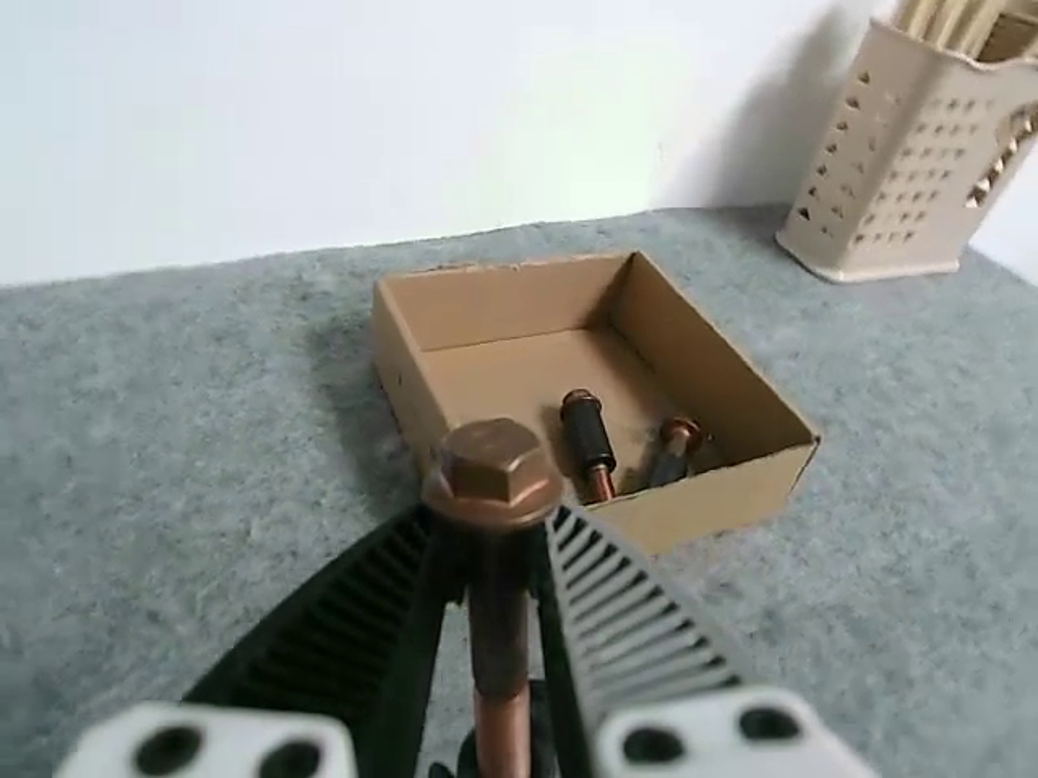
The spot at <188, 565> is 0.00 m above the table.
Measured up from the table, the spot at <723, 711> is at 0.18 m.
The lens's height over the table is 0.25 m.
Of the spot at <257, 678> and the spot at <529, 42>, the spot at <257, 678> is higher.
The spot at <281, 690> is 0.16 m above the table.
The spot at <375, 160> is 0.05 m above the table.
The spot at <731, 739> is 0.18 m above the table.
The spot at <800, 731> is 0.18 m above the table.
